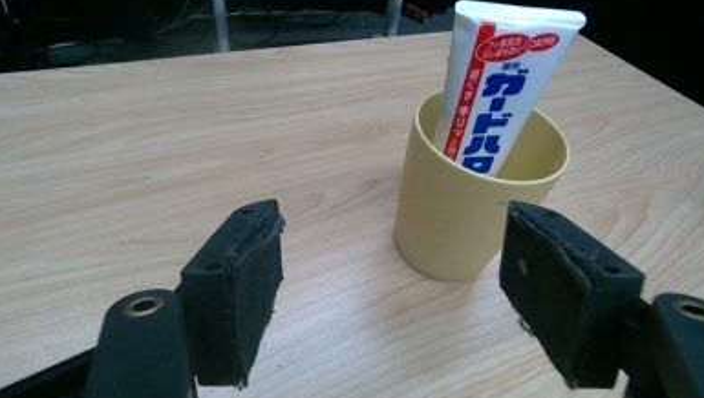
**For this image, determine the depth of the white toothpaste tube @ (501, 83).**
19.8 cm

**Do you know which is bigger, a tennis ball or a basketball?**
A basketball is bigger than a tennis ball.

**Let me know the depth of point (682, 108).**
48.1 cm

**Need depth of point (244, 90) from the camera.**
38.9 cm

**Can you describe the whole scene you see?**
I see a light wood-grain tabletop with a pale yellow cup on it, and a white toothpaste tube with red and blue Japanese lettering stands in the cup. My two dark gripper fingers reach in from the left and right at the bottom of the view. Behind the table it is dark, with some cables and metal legs visible.

**the depth at the yellow cup @ (474, 201)?**
20.1 cm

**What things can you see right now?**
I can see a pale yellow cup, a white toothpaste tube, a wood-grain table, my black gripper fingers, and some cables in the background.

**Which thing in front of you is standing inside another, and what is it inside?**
The toothpaste tube is in the yellow cup.

